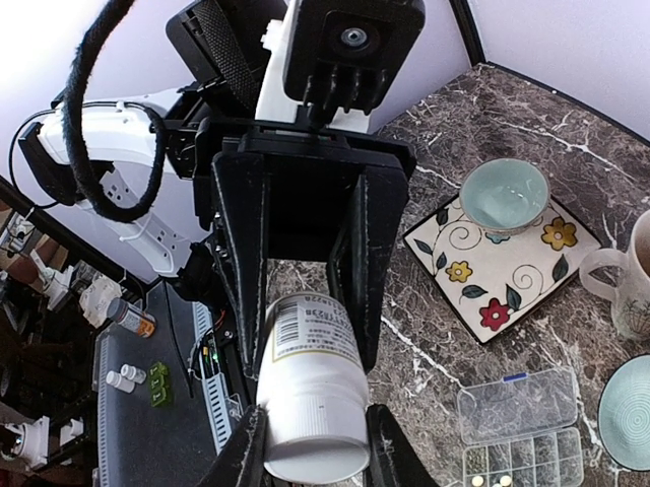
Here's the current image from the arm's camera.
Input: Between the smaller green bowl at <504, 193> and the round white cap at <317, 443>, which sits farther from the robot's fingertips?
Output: smaller green bowl
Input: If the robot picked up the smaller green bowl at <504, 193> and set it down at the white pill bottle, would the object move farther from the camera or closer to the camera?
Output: closer
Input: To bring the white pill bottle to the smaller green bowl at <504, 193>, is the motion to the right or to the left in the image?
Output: right
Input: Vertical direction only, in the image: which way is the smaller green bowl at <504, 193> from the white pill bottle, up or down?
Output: up
